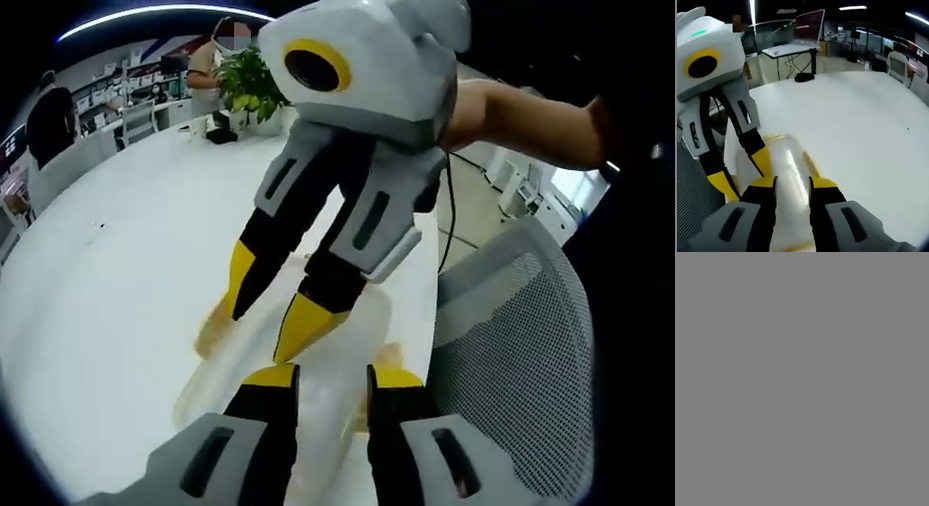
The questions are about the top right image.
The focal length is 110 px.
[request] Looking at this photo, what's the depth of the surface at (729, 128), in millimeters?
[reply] I'd estimate 295 mm.
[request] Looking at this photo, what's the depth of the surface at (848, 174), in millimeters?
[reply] I'd estimate 198 mm.
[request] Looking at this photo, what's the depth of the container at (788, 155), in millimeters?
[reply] I'd estimate 234 mm.
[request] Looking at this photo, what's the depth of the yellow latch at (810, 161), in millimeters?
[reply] I'd estimate 224 mm.
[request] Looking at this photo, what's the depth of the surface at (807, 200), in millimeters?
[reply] I'd estimate 167 mm.
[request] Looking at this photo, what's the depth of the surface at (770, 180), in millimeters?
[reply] I'd estimate 93 mm.
